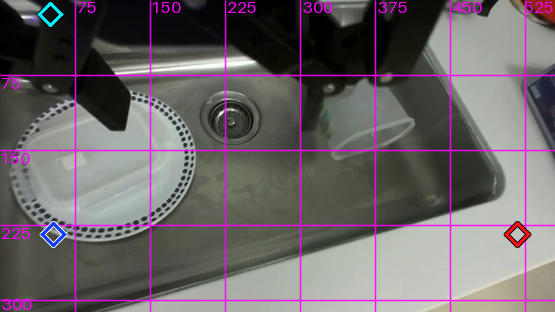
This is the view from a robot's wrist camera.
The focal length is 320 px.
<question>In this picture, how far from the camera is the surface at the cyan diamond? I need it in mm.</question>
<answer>73 millimetres</answer>
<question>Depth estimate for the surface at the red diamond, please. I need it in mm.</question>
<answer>429 millimetres</answer>
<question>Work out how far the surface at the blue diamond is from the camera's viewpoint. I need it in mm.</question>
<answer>454 millimetres</answer>
